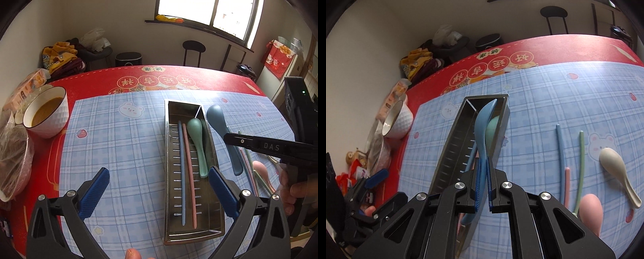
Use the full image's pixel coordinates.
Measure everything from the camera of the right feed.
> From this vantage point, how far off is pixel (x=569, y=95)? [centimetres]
Maybe 18.8 cm.
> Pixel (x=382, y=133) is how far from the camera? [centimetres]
It's about 34.3 cm away.
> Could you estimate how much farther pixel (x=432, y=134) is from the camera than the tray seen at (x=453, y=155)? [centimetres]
About 8.1 cm.
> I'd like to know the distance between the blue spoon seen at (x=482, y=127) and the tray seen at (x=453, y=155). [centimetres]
I'd say 12.6 cm.
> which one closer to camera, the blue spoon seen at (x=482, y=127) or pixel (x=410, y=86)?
The blue spoon seen at (x=482, y=127) is closer to the camera.
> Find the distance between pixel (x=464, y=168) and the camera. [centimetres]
Roughly 22.0 cm from the viewpoint.
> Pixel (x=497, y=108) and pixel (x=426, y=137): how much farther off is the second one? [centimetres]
Around 8.3 cm, I think.
